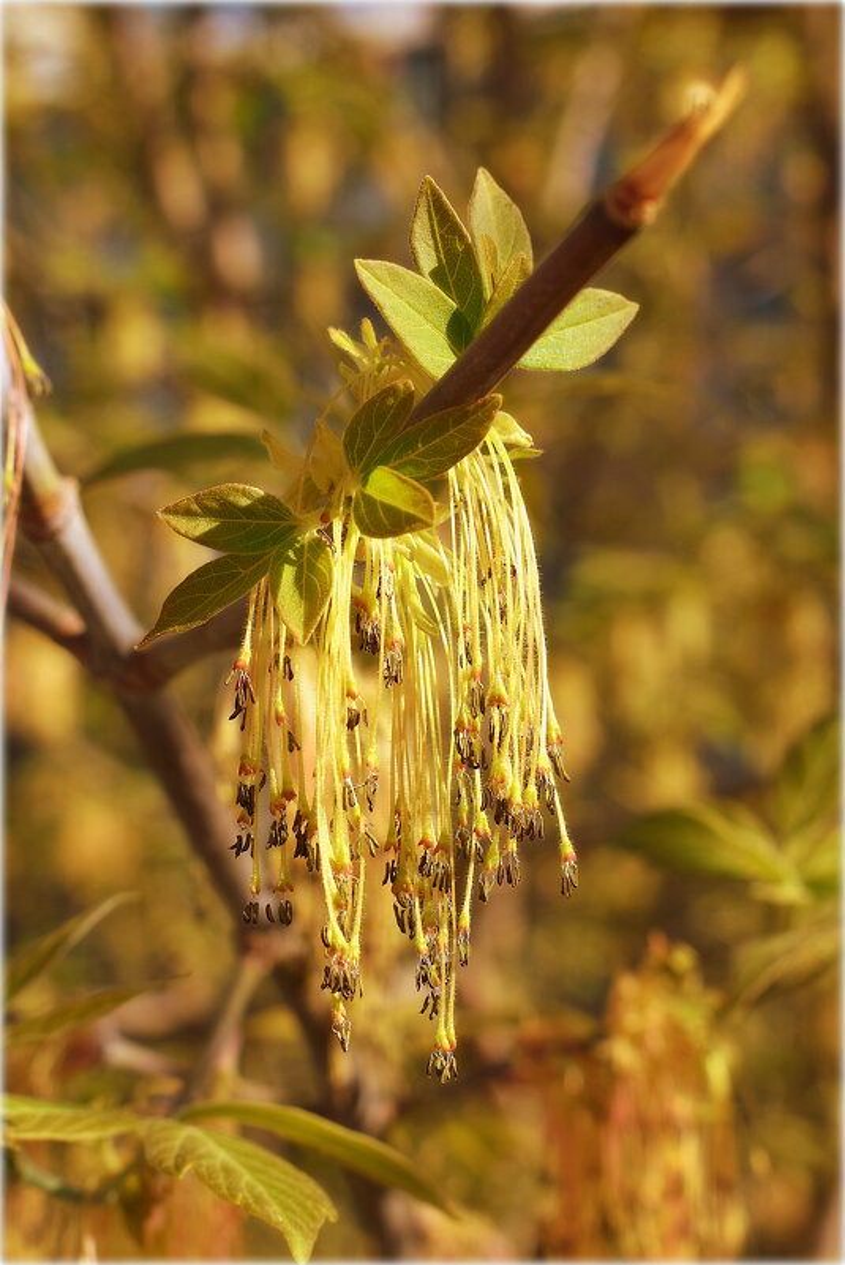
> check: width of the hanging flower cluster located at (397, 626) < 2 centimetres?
nope
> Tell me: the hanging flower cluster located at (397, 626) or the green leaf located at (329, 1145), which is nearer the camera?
the hanging flower cluster
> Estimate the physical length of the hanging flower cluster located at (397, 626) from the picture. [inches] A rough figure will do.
3 inches
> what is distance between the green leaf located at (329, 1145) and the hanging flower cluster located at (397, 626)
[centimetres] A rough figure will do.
7 centimetres
